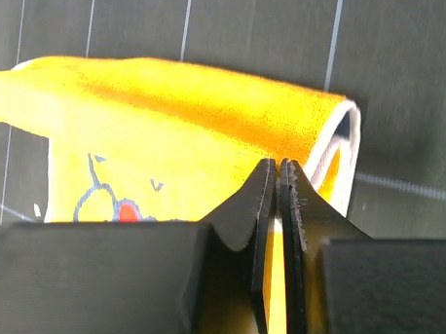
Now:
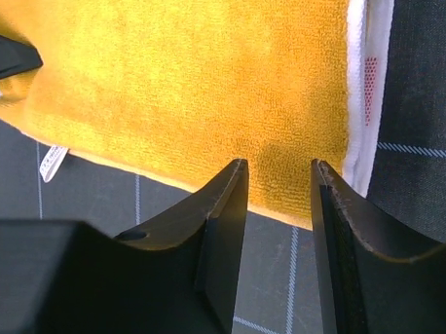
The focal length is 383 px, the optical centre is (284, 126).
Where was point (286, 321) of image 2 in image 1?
out of view
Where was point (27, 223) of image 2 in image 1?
on the gripper
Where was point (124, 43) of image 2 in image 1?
hidden
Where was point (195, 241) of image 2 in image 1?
on the gripper
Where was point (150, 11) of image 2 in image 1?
hidden
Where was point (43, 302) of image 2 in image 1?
on the gripper
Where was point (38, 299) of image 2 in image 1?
on the gripper
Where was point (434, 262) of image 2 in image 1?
on the gripper
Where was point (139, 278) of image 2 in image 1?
on the gripper
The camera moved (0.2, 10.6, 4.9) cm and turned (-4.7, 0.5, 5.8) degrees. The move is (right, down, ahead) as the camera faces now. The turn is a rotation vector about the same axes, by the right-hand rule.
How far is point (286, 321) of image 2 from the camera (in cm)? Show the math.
In image 1: out of view, so can't triangulate
Depth ≈ 19.5 cm
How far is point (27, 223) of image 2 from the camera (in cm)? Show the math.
In image 1: it moves with the camera, so can't triangulate
Depth ≈ 3.4 cm
